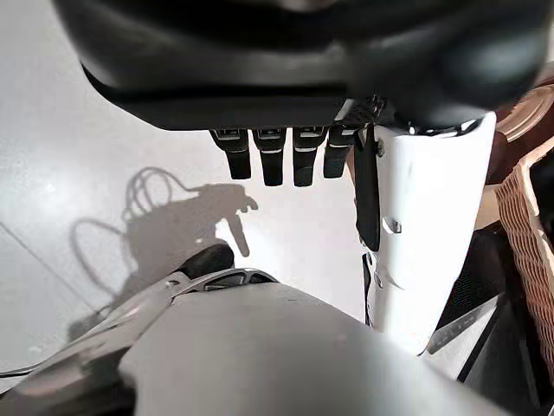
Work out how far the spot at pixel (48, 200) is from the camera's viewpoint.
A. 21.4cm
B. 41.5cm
B
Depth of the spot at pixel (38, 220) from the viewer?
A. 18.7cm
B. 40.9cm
B
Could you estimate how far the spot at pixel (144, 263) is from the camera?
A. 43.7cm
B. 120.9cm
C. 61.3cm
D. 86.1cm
A
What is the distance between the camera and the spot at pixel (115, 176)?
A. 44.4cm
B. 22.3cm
A
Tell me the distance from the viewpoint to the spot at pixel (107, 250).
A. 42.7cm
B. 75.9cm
A
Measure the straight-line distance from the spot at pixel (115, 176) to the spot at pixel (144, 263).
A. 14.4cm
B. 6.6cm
A
